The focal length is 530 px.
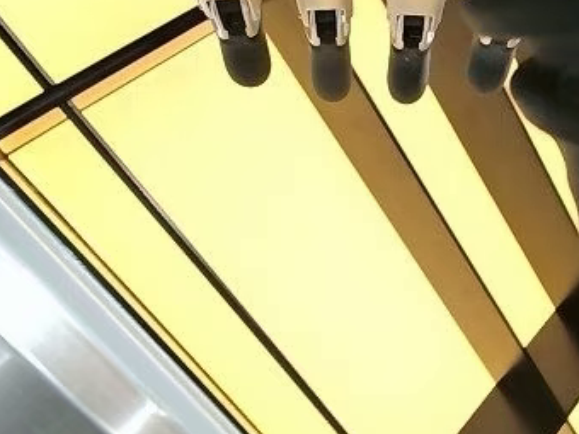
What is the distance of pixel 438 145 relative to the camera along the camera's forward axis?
0.739 meters

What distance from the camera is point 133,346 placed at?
1.256 ft

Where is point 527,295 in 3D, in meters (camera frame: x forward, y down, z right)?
(0.815, 0.126, 0.379)

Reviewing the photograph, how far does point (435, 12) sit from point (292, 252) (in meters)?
0.496

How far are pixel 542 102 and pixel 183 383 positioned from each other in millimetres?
376

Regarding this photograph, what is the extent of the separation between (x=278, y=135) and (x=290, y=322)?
22.1 cm

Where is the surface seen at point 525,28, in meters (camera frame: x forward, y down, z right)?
(0.059, -0.022, 0.027)

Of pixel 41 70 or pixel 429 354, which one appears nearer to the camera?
pixel 41 70

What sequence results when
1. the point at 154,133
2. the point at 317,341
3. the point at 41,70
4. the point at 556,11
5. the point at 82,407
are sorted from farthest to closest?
the point at 317,341, the point at 154,133, the point at 41,70, the point at 82,407, the point at 556,11

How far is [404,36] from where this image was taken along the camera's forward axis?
0.164 meters

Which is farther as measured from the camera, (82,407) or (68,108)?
(68,108)

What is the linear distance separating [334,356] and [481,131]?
14.50 inches

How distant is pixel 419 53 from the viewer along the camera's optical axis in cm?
16.9

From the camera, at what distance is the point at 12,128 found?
0.436 metres

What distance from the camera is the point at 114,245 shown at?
1.750 feet

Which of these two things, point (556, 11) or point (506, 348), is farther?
point (506, 348)

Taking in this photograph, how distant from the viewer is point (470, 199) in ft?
2.513

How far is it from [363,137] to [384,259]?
17.4cm

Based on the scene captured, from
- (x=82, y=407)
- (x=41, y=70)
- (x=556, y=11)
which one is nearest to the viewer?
(x=556, y=11)

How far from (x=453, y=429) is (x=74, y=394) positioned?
0.558m

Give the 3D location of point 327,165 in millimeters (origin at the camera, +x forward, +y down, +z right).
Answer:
(657, -64, 48)

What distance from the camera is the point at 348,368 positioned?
66.9cm

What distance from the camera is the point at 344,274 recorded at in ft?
2.189
